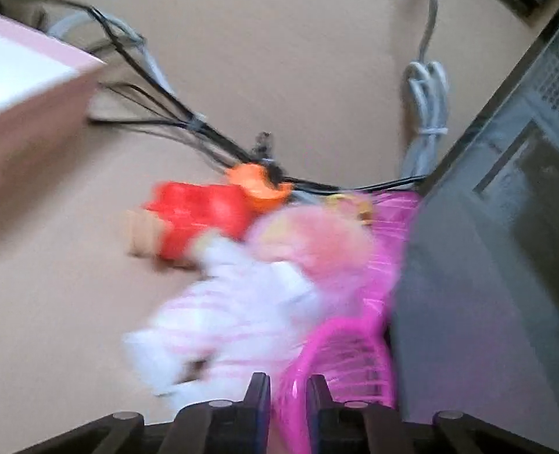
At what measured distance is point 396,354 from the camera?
0.843ft

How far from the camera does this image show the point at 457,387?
19.2cm

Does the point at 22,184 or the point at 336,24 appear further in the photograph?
the point at 336,24

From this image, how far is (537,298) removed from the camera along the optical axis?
188 mm

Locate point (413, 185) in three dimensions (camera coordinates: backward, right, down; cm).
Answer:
(-39.7, 12.6, -4.1)

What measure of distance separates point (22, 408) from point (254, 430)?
123 millimetres

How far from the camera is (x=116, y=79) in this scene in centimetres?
41.3

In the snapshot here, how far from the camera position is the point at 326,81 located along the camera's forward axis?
0.40 meters

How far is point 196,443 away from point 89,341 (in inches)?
5.72

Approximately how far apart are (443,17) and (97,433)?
0.41 metres

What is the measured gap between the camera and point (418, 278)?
0.29 metres

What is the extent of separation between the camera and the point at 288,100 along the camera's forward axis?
40.6 centimetres

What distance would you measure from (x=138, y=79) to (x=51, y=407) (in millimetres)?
335

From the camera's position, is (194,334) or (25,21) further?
(25,21)

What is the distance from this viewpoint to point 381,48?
0.38 meters

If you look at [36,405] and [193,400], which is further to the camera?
[193,400]

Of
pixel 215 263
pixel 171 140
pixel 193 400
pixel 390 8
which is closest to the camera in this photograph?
pixel 193 400

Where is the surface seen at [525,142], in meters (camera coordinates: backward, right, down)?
(-0.319, 0.205, -0.077)

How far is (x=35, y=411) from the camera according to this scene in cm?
15.0

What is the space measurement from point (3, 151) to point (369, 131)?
1.051 feet

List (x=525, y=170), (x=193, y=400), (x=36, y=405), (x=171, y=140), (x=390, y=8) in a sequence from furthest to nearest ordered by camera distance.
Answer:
1. (x=171, y=140)
2. (x=390, y=8)
3. (x=525, y=170)
4. (x=193, y=400)
5. (x=36, y=405)

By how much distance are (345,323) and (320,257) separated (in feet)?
0.13

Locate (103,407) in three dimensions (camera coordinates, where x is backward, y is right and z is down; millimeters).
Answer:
(-170, -80, 79)
